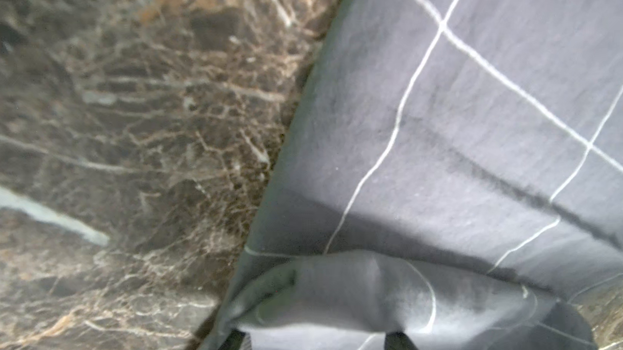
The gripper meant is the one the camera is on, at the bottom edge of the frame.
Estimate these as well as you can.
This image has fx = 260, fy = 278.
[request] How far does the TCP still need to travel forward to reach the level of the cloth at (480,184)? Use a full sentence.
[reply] Ignoring sideways offset, the cloth at (480,184) is ahead of the fingertips along the tool axis by 2.5 centimeters.
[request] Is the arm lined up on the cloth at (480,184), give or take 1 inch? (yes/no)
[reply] No.
